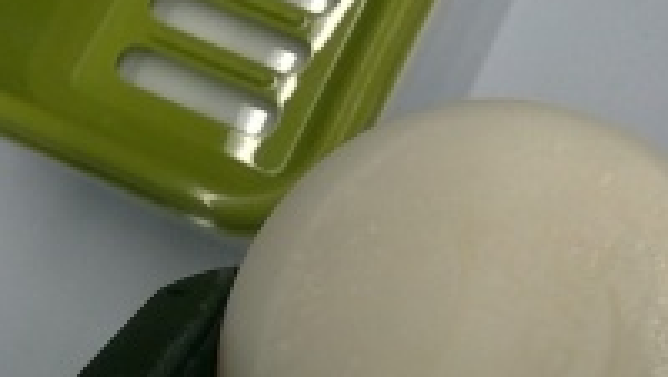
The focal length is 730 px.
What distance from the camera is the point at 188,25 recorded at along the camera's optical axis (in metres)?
0.188

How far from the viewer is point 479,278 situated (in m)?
0.073

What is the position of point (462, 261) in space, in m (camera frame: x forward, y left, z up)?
(0.074, -0.013, -0.008)

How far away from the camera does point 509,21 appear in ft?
0.639

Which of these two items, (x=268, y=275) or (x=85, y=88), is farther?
(x=85, y=88)

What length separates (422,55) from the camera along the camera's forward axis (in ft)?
0.637

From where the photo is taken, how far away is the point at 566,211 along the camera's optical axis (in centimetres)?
7.5

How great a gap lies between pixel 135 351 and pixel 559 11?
0.514 feet

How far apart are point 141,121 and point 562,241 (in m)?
0.130

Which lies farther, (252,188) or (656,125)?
(656,125)

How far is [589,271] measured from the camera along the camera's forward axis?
0.236ft

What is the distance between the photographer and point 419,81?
0.630ft

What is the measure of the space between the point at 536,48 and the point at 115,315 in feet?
0.414

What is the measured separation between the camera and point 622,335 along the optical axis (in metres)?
0.069

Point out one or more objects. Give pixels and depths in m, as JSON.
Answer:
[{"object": "soap dish", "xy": [198, 21], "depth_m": 0.189}]

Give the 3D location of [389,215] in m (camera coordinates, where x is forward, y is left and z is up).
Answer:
(0.077, -0.006, -0.003)

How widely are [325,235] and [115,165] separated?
0.084 m

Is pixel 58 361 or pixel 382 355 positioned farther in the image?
pixel 58 361
